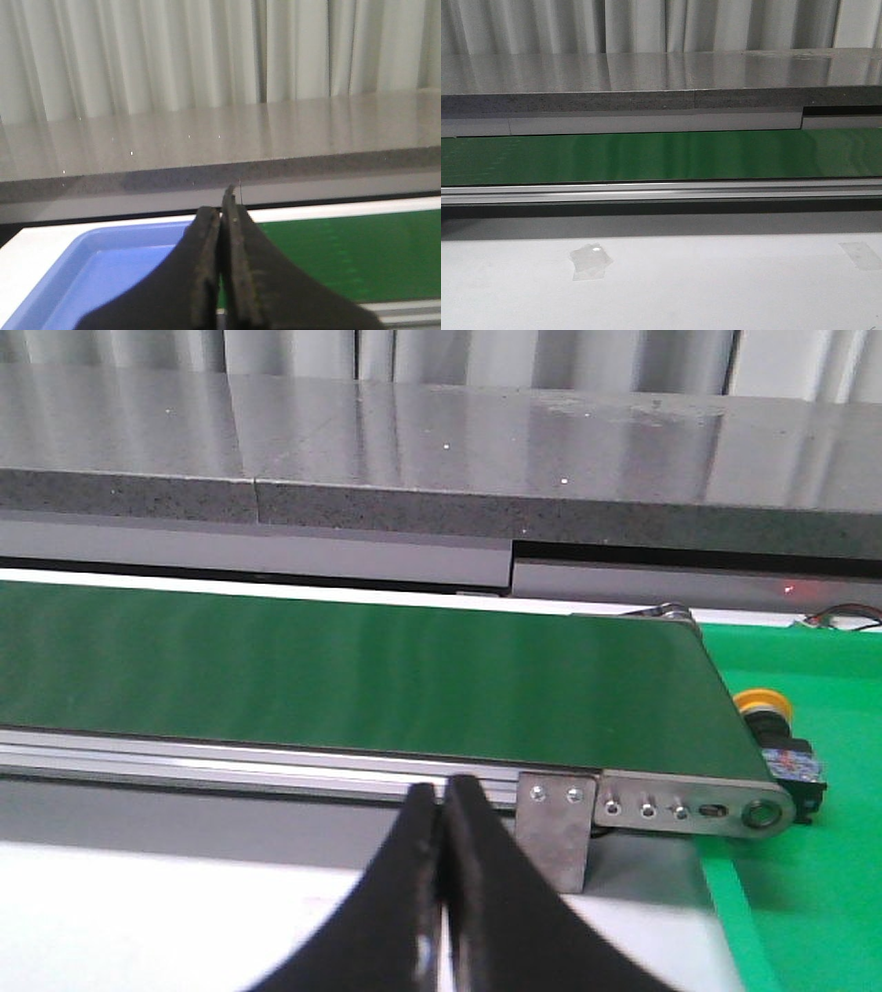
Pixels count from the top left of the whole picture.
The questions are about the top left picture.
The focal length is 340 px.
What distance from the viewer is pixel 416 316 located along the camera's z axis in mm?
293

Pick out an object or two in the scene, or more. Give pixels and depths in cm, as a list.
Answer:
- blue tray [103,268]: 47.6 cm

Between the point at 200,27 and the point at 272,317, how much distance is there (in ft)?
3.724

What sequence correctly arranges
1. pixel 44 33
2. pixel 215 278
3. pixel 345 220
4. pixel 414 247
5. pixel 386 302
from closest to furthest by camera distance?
pixel 215 278, pixel 386 302, pixel 414 247, pixel 345 220, pixel 44 33

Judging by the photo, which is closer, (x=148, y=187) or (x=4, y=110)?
(x=148, y=187)

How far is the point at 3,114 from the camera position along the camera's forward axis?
1172mm

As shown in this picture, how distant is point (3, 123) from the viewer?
1.173 meters

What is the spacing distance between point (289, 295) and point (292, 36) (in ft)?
3.843

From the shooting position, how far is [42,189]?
1.978 ft

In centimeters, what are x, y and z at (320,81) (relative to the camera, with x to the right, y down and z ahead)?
(33.7, -23.8, 116.2)

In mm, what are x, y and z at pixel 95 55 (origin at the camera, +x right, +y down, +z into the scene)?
(-416, -318, 1132)

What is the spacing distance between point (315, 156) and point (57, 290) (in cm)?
42.5

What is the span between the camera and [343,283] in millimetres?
313

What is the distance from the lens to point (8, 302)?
0.424 metres

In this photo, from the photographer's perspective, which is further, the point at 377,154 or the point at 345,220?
the point at 377,154

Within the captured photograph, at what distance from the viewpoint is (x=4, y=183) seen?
1.966 feet

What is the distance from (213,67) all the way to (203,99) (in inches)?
4.73

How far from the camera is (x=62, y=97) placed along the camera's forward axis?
46.23 inches
